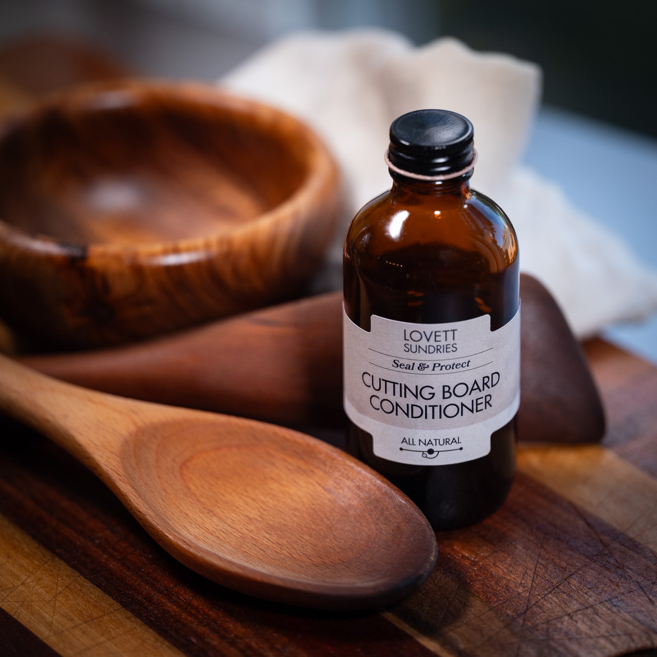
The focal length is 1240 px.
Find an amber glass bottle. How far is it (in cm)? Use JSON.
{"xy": [435, 326], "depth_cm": 34.1}
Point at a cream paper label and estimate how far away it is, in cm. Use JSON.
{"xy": [431, 386], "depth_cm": 34.8}
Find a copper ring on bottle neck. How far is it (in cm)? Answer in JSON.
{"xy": [431, 176], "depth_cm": 32.7}
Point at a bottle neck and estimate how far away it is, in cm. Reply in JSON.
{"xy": [430, 185], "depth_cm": 33.6}
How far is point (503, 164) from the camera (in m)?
0.471
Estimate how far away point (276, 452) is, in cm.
38.2
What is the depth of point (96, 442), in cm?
38.0
